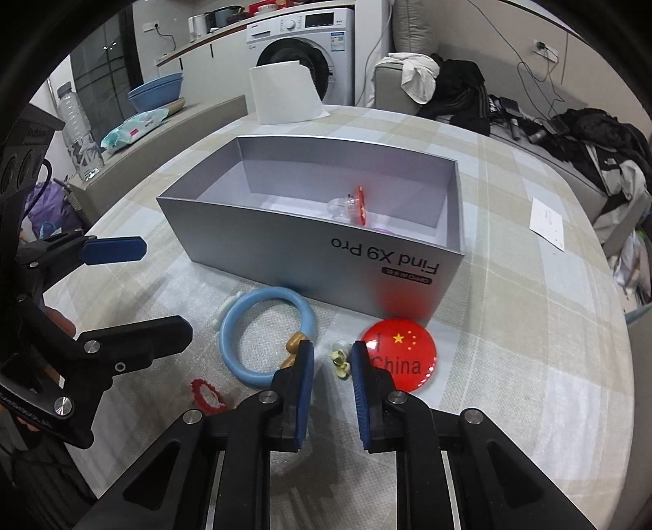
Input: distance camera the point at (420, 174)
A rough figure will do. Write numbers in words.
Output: sixteen centimetres
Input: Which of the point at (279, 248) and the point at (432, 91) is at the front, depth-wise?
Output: the point at (279, 248)
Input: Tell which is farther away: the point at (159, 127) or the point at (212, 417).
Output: the point at (159, 127)
